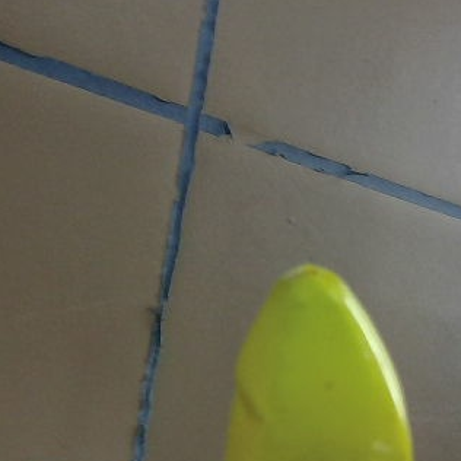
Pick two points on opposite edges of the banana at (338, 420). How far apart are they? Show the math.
Real size: about 3.9 cm
Endpoints: (231, 420), (407, 420)
Size in the image = 407 - 231 = 176 px
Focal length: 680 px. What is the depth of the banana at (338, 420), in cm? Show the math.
Distance from the camera = focal length * real size / size in the image = 680 * 3.9 / 176 = 15.1 cm
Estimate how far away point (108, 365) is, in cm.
35.5
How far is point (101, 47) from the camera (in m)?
0.352
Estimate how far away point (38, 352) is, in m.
0.334
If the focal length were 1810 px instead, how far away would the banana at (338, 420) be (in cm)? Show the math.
Distance from the camera = focal length * real size / size in the image = 1810 * 3.9 / 176 = 40.1 cm
